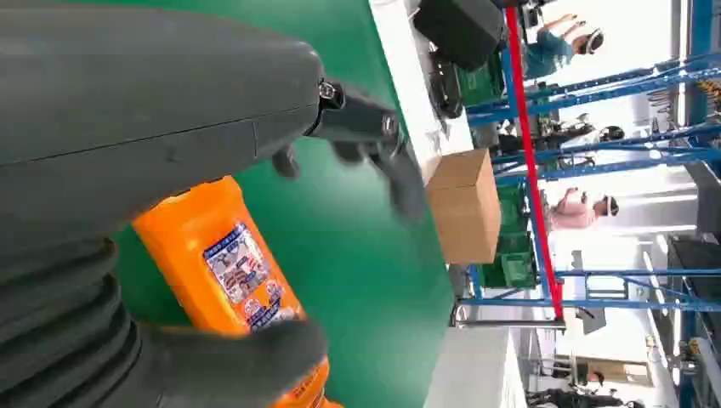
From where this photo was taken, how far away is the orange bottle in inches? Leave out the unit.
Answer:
11.2
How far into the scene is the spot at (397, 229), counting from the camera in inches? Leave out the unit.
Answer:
27.0
